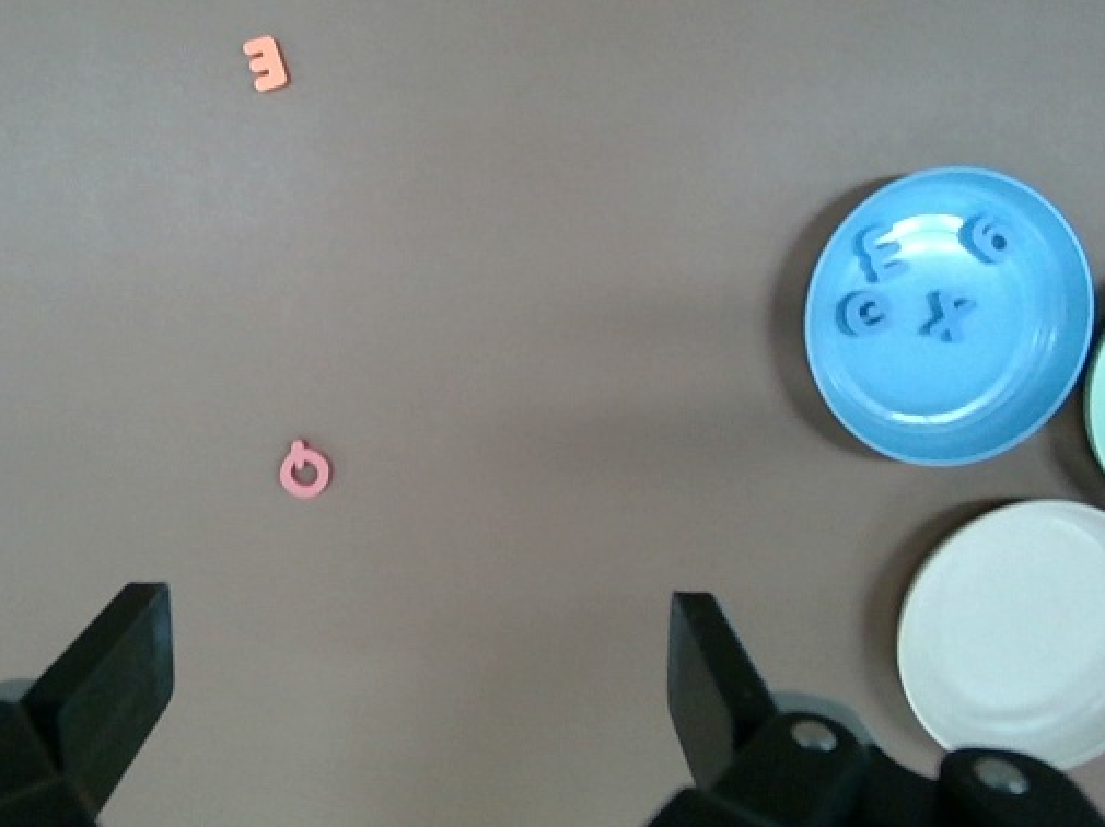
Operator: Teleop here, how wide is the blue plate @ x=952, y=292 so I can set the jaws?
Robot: 19.4 cm
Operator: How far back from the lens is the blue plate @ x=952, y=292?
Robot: 57.7 cm
